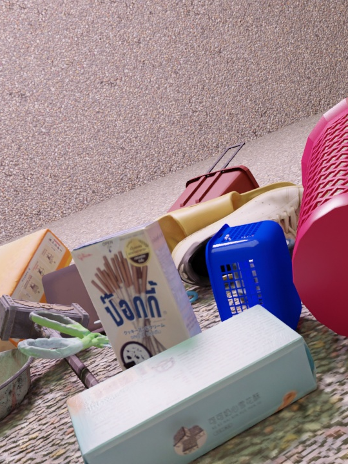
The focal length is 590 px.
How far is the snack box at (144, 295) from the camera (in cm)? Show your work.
Edge pixels: (114, 234), (162, 352)
True span across the view ≈ 11.3 cm
Span in the image = √((162 − 114)² + (352 − 234)²) = 127 px
Distance from the camera = focal length × true span ÷ span in the image = 590 × 11.3 ÷ 127 = 52.5 cm
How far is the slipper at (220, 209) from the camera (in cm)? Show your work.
Edge pixels: (169, 248), (291, 182)
True span across the view ≈ 20.6 cm
Span in the image = √((291 − 169)² + (248 − 182)²) = 139 px
Distance from the camera = focal length × true span ÷ span in the image = 590 × 20.6 ÷ 139 = 87.4 cm
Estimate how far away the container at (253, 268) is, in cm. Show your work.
Edge pixels: (276, 222), (277, 317)
True span across the view ≈ 8.9 cm
Span in the image = √((277 − 276)² + (317 − 222)²) = 95 px
Distance from the camera = focal length × true span ÷ span in the image = 590 × 8.9 ÷ 95 = 55.3 cm
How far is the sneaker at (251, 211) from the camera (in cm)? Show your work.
Edge pixels: (172, 258), (301, 198)
True span across the view ≈ 18.9 cm
Span in the image = √((301 − 172)² + (258 − 198)²) = 142 px
Distance from the camera = focal length × true span ÷ span in the image = 590 × 18.9 ÷ 142 = 78.5 cm
